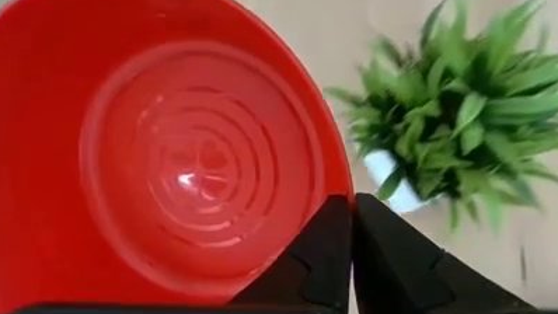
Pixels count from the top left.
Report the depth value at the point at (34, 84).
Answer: about 0.136 m
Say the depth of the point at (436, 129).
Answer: about 0.221 m
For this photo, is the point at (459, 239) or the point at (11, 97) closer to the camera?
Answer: the point at (11, 97)
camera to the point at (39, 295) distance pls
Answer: about 0.137 m
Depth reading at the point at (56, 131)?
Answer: about 0.146 m
